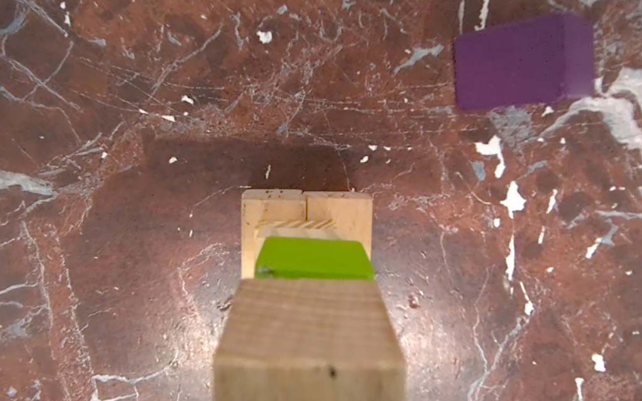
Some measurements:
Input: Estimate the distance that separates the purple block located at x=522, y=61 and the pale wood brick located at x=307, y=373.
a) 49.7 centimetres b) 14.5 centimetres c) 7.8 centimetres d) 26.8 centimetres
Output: b) 14.5 centimetres
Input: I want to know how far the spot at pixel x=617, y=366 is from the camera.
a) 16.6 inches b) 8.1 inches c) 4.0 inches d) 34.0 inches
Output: b) 8.1 inches
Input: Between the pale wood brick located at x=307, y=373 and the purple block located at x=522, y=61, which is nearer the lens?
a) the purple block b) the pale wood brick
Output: b) the pale wood brick
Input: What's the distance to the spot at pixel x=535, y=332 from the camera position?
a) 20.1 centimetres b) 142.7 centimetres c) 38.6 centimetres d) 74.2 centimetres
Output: a) 20.1 centimetres
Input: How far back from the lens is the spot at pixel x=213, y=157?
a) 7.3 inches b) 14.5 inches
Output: a) 7.3 inches
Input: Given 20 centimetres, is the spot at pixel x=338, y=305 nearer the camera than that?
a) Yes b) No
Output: a) Yes
